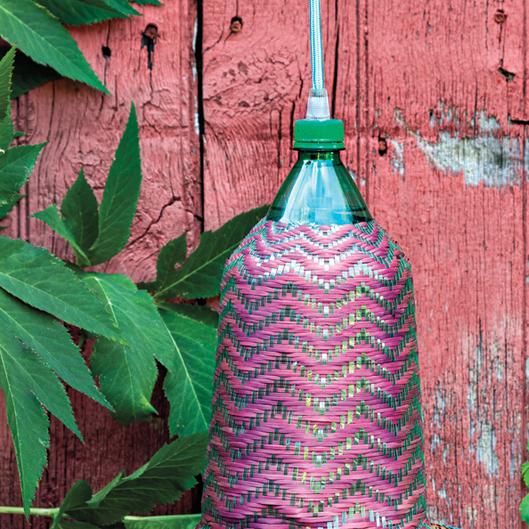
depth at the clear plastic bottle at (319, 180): 75.1 cm.
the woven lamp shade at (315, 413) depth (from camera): 72.0 cm.
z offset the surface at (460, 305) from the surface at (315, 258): 23.9 cm.
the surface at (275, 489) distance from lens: 71.8 cm.
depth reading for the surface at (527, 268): 96.2 cm.
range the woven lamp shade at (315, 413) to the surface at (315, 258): 9.0 cm.
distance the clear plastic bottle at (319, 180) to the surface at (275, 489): 18.8 cm.
